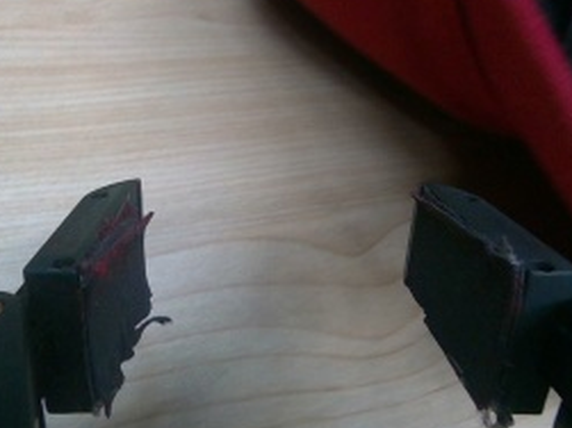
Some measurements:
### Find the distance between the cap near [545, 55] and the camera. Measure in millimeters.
113

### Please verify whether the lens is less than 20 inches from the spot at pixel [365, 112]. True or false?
True

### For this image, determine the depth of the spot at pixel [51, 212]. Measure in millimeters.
134

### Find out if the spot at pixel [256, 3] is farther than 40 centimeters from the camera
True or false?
False

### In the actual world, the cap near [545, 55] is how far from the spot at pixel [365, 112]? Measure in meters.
0.073

